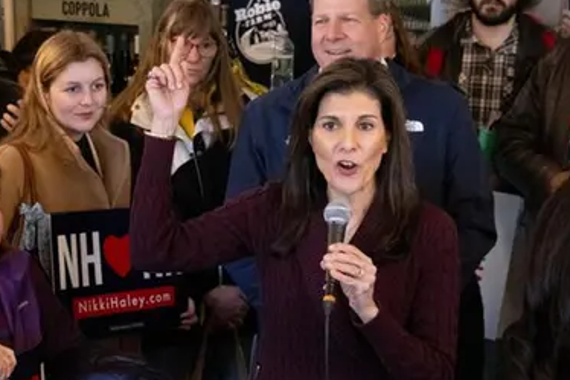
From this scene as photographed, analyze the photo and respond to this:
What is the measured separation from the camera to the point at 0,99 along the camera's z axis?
326 cm

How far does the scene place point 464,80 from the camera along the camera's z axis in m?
3.94

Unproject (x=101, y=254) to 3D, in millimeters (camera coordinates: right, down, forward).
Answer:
(-433, 151, 2688)

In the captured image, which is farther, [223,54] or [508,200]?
[508,200]

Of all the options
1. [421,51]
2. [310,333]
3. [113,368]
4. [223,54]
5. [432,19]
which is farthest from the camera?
[432,19]

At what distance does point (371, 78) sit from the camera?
2026 mm

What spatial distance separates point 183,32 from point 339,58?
3.34 ft

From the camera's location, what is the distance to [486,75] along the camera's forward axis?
390 cm

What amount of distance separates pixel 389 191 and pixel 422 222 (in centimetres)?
8

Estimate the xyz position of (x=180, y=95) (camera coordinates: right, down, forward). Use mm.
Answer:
(-188, -170, 2039)

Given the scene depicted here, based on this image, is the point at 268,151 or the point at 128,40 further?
the point at 128,40

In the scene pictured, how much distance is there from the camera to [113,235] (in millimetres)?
2691

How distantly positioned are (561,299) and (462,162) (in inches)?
48.0

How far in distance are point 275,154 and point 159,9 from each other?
1.82 meters

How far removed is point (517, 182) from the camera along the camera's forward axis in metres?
3.27

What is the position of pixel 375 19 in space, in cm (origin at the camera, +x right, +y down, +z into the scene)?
(20, -38, 251)

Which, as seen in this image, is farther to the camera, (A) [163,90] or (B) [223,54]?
(B) [223,54]

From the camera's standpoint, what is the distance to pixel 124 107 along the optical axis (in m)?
3.30

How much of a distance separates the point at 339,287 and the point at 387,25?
0.88 meters

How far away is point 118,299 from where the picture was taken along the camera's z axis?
275cm

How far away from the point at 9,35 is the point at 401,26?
6.51 feet

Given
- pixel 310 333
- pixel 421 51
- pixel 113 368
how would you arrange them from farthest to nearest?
1. pixel 421 51
2. pixel 113 368
3. pixel 310 333

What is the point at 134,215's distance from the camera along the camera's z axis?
2.06 meters
